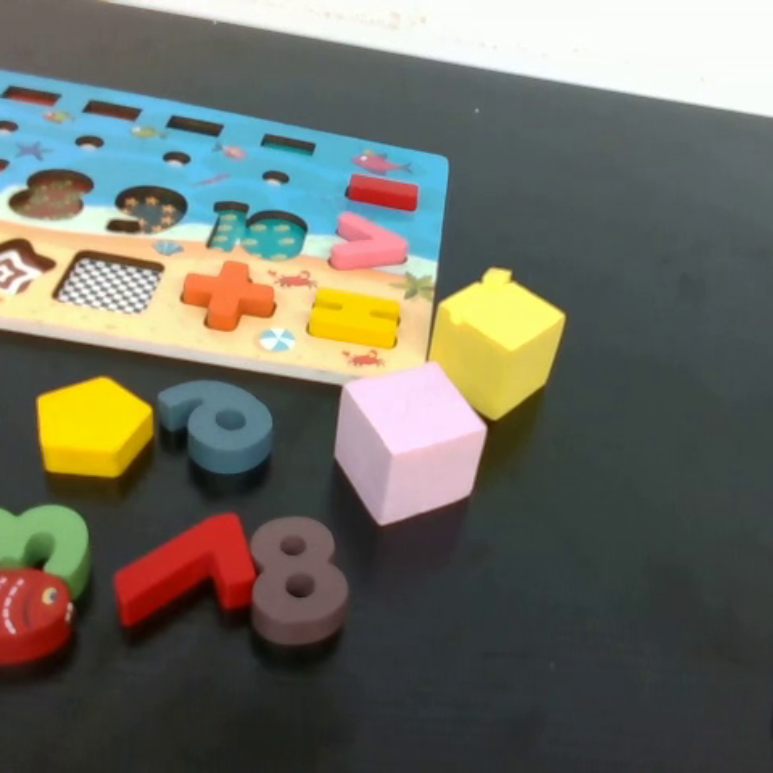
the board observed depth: 41.2 cm
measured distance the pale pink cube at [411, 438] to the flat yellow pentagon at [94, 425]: 8.8 cm
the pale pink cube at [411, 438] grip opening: 4.5 cm
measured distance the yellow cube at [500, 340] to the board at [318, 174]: 14.9 cm
